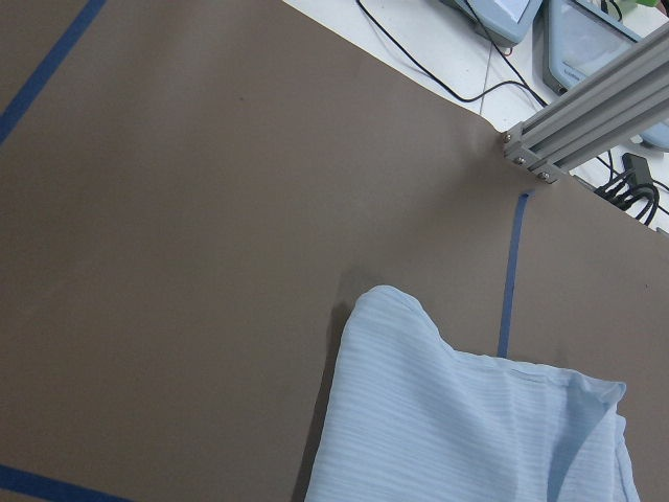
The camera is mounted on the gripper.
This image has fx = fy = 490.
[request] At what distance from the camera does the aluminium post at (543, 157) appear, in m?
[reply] 0.468
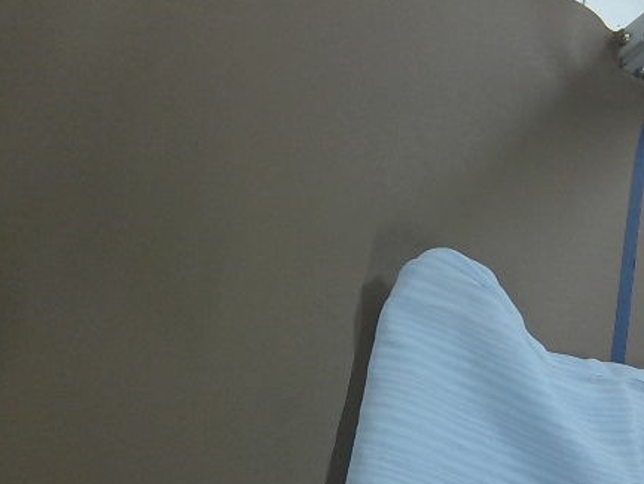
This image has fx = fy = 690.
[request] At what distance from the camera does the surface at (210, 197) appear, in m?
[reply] 0.318
